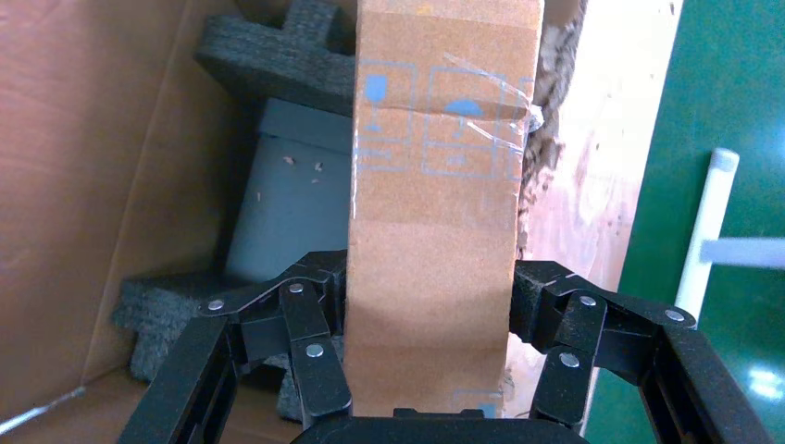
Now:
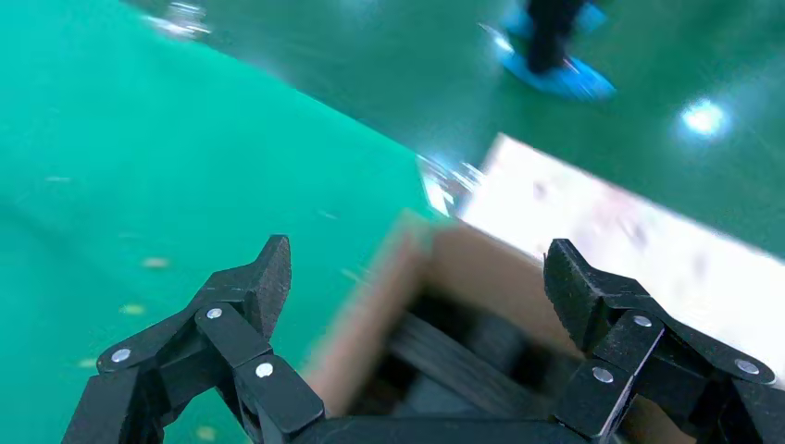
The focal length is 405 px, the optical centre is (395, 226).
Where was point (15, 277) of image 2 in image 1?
out of view
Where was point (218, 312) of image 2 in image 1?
on the gripper
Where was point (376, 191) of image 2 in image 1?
out of view
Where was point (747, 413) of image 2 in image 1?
on the gripper
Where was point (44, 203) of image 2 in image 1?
out of view
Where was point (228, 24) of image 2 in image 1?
out of view
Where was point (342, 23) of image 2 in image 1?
out of view
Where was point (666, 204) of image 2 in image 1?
out of view
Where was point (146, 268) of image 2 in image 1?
out of view
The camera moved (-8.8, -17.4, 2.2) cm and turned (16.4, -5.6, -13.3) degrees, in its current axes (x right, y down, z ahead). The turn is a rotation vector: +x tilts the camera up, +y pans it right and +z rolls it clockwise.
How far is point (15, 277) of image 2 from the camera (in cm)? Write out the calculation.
Match in image 1: out of view, so can't triangulate
Depth ~ 47.5 cm
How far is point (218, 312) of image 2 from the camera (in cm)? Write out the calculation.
Match in image 1: it moves with the camera, so can't triangulate
Depth ~ 10.1 cm
